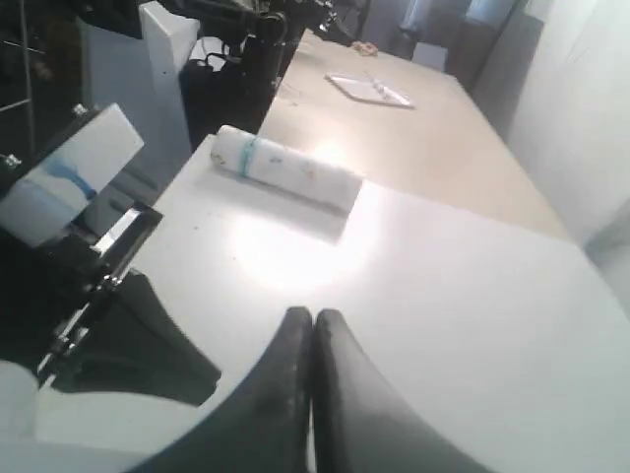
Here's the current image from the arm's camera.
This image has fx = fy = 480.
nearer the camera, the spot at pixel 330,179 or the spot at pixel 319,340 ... The spot at pixel 319,340
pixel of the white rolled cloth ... 287,168
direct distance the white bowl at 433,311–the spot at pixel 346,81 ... No white bowl in this image
